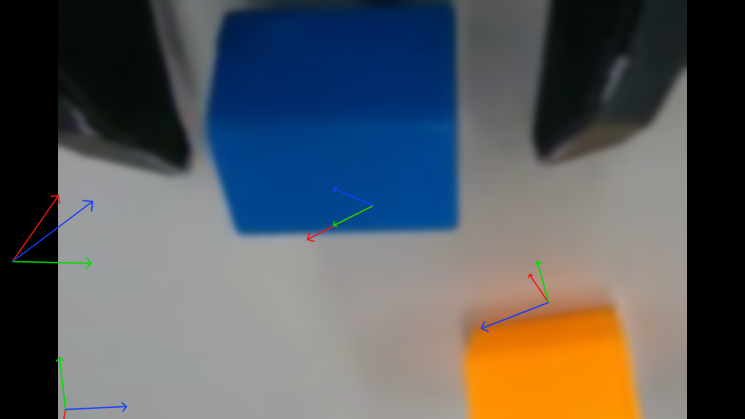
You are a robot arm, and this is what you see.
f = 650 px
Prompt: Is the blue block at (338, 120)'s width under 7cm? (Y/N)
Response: Y

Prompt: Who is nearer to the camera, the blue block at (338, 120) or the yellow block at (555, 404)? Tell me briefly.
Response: The blue block is closer to the camera.

